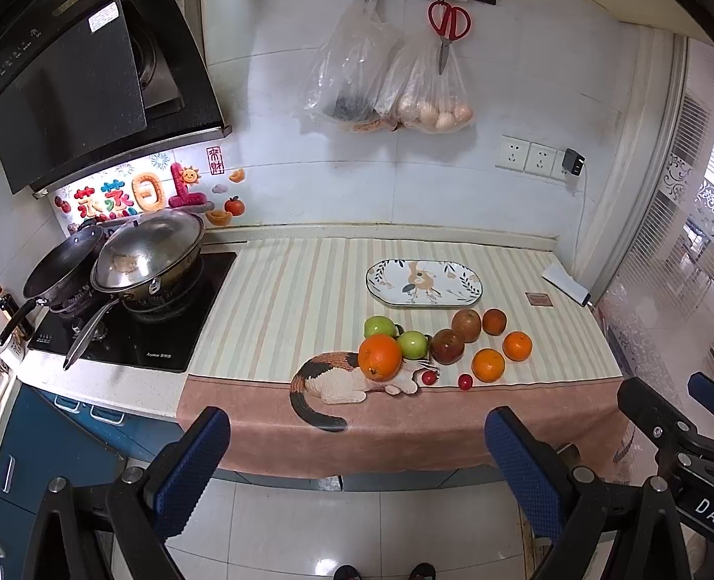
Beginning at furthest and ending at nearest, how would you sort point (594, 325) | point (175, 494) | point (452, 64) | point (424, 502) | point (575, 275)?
point (424, 502) → point (575, 275) → point (594, 325) → point (452, 64) → point (175, 494)

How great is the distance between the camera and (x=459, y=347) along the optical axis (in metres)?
0.547

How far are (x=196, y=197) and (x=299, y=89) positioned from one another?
42.3cm

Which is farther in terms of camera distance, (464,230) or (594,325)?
(464,230)

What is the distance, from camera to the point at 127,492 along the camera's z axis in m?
0.053

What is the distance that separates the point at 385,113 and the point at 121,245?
61.7cm

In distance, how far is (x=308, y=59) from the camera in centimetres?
54.8

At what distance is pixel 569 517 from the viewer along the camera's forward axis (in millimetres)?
49

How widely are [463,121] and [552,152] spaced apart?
302 mm

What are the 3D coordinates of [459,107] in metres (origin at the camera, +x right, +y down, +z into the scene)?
(0.216, -0.395, 0.561)

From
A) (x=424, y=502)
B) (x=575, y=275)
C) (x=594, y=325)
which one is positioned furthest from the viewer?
(x=424, y=502)

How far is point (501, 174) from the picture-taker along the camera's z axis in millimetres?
731

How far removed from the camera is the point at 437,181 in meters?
0.764

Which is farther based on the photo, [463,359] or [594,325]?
[594,325]

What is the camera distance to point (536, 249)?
87.3 cm

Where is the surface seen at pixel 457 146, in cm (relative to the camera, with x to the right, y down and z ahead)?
(24.6, -36.2, 69.0)

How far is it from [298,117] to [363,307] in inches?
18.66

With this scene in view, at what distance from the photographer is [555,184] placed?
728mm

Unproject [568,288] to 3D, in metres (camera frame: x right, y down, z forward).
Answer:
(0.590, -0.018, 0.727)

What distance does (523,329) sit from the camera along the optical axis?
0.630 metres

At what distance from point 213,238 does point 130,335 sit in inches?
15.21

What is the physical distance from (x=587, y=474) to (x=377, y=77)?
0.646 meters

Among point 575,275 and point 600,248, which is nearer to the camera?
point 600,248
